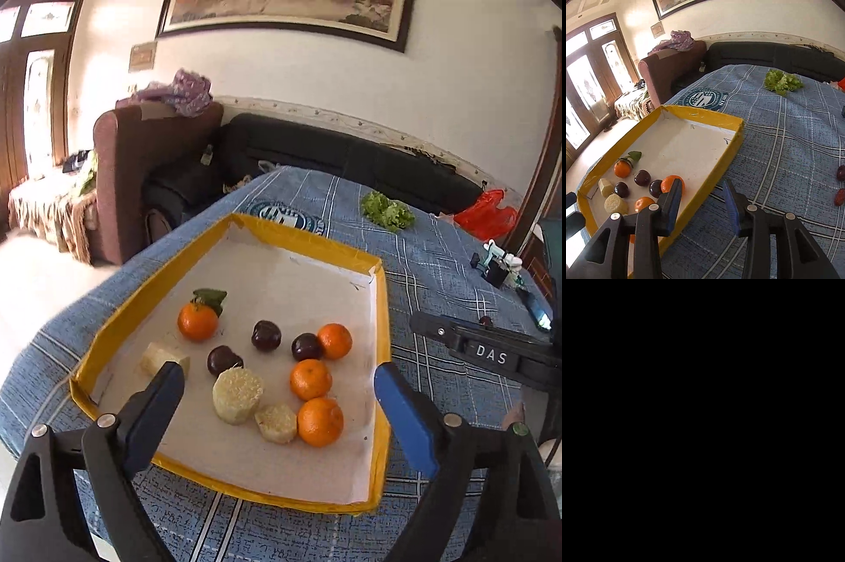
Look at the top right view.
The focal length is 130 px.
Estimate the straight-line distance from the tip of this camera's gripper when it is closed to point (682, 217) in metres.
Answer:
0.05

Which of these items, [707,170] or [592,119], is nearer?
[707,170]

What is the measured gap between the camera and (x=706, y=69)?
1.45m

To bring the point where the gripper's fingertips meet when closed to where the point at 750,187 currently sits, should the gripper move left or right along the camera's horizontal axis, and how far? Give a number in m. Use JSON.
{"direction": "right", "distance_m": 0.068}

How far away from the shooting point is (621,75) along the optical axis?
7.765ft

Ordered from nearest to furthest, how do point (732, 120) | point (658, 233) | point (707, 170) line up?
point (658, 233) → point (707, 170) → point (732, 120)

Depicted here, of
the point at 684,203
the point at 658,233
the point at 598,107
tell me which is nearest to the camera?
the point at 658,233

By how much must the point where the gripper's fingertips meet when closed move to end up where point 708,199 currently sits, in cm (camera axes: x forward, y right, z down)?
(4.7, 0.7, 4.0)

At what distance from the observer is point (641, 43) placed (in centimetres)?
198.9

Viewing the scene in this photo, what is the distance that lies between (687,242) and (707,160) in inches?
5.25

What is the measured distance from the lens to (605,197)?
0.589 feet

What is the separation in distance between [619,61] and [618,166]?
3.25 m

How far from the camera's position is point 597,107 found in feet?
6.92

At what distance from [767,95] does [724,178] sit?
0.27 metres

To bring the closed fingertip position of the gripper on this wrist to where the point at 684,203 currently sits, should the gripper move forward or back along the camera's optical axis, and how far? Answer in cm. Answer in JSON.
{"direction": "forward", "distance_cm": 4.5}

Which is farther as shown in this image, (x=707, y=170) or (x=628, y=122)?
(x=628, y=122)

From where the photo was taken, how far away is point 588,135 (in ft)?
6.65

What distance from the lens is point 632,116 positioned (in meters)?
1.91

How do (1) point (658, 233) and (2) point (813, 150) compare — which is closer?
(1) point (658, 233)

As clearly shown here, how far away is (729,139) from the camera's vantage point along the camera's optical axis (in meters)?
0.25

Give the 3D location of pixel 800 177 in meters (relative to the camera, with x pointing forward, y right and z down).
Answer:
(0.163, 0.150, 0.056)

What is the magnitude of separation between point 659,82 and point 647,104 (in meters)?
0.39

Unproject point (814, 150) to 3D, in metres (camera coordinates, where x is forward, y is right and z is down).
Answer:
(0.186, 0.207, 0.016)

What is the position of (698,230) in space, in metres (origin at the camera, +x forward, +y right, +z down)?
(0.141, -0.009, 0.118)

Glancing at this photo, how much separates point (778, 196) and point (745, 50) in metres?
1.49

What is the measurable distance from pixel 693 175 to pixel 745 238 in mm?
123

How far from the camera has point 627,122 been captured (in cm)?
209.0
